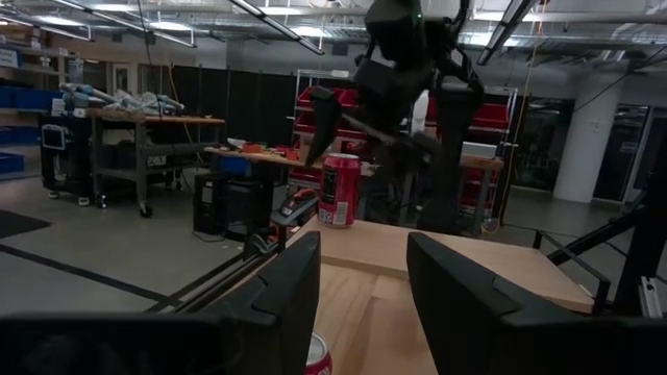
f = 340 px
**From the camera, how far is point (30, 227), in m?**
approximately 2.817 meters

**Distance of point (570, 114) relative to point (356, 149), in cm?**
approximately 358.8 centimeters

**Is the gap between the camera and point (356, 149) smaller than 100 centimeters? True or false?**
false

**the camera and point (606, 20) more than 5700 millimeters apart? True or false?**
false

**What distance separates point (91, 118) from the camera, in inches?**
approximately 131.2 inches

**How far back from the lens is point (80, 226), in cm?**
approximately 295.8 centimeters

